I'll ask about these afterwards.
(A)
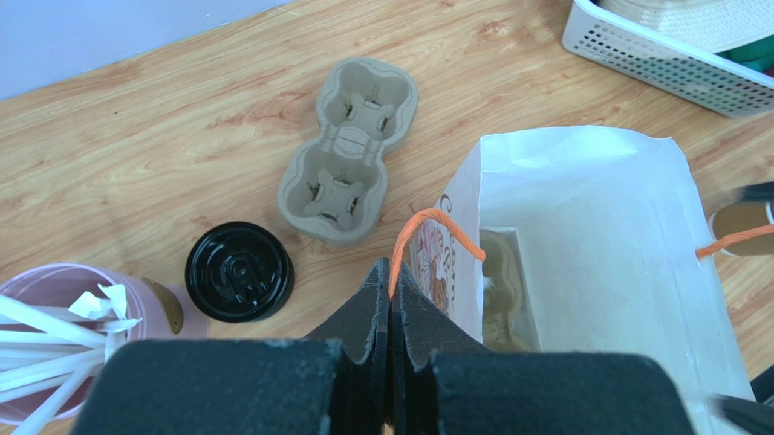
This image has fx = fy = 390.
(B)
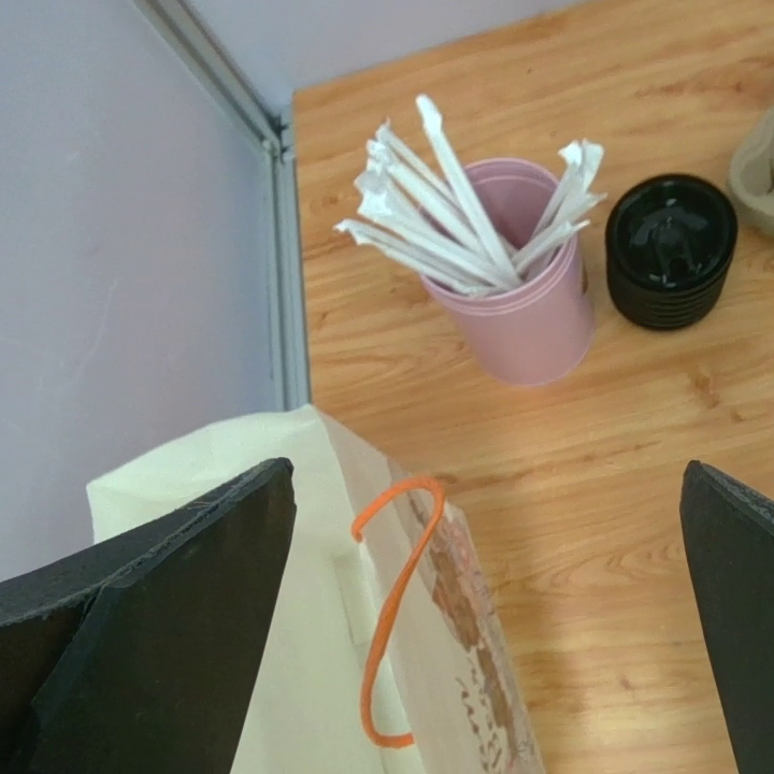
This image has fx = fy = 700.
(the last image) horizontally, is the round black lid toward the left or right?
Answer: right
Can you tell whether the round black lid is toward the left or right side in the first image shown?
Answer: left
